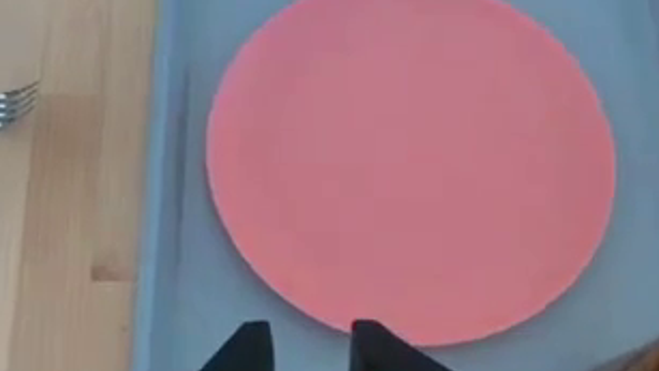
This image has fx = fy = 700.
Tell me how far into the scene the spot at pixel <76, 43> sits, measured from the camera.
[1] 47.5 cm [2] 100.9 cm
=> 1
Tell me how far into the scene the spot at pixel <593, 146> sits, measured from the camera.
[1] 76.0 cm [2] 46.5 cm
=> 2
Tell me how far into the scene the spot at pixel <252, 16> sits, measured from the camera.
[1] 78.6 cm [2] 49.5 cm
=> 2
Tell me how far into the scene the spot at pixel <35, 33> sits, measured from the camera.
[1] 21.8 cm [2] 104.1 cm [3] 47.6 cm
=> 3
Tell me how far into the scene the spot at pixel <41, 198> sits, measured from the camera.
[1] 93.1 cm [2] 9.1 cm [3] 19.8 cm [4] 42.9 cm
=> 4
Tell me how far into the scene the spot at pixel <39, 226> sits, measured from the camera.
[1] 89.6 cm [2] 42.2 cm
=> 2
